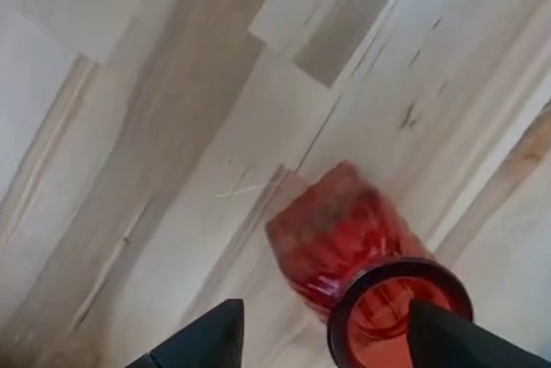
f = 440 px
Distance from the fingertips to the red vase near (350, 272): 2.2 cm.
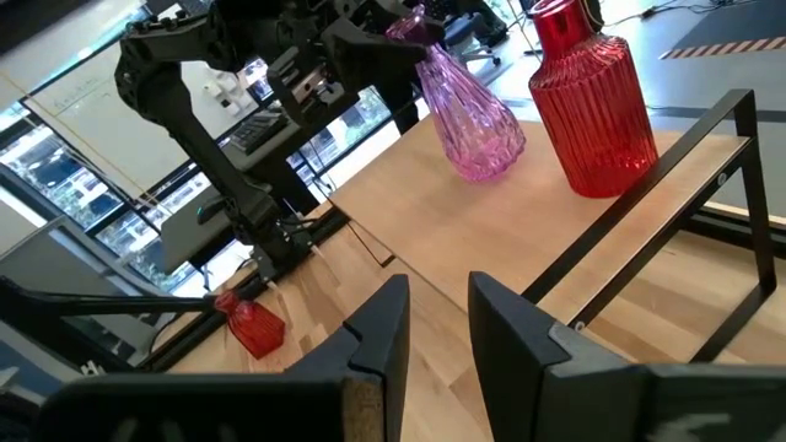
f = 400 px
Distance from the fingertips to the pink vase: 25.1 cm.
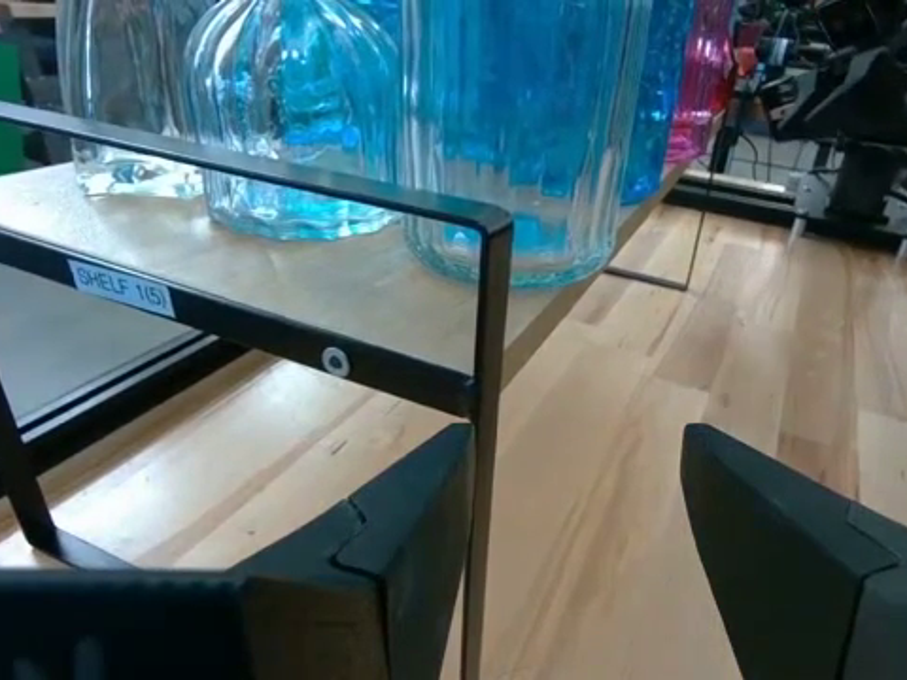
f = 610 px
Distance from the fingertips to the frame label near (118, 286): 13.1 cm.
